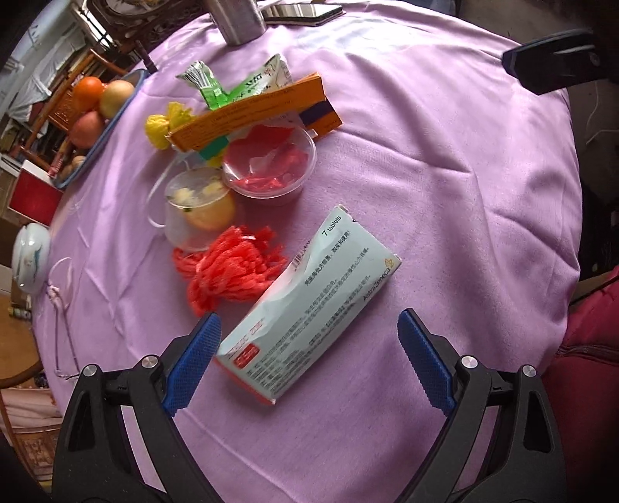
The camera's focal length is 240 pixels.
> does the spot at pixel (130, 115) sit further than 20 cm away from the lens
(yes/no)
Yes.
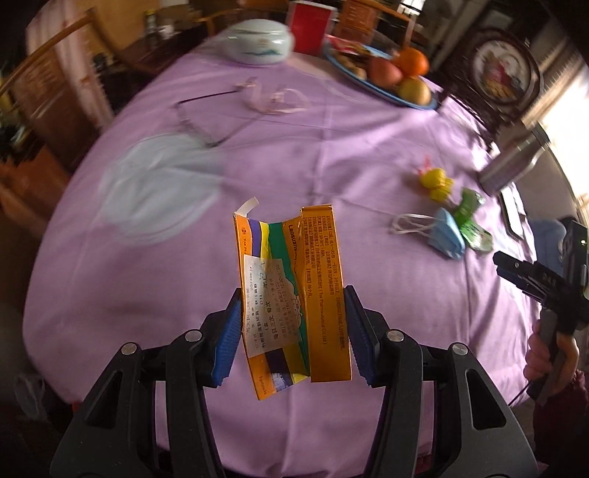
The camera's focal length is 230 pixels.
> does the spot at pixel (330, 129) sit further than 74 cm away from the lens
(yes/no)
No.
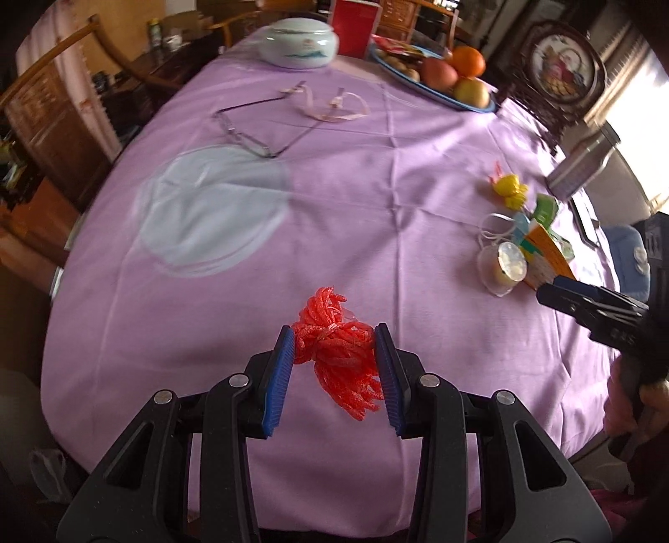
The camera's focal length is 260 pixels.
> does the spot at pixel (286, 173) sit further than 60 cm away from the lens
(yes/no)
No.
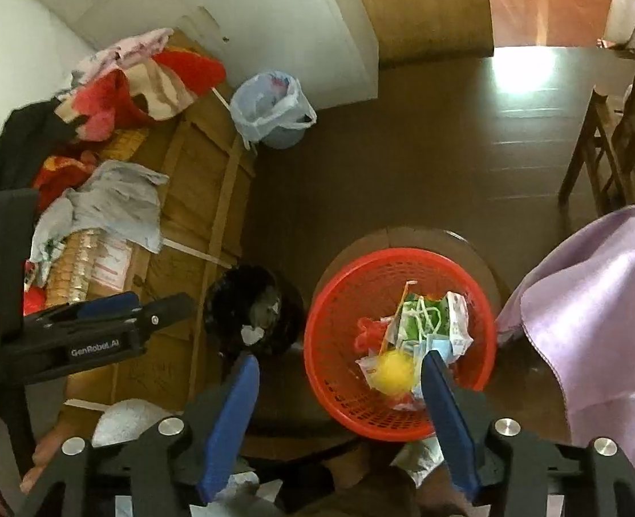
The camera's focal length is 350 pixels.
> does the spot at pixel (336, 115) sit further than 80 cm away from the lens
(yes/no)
Yes.
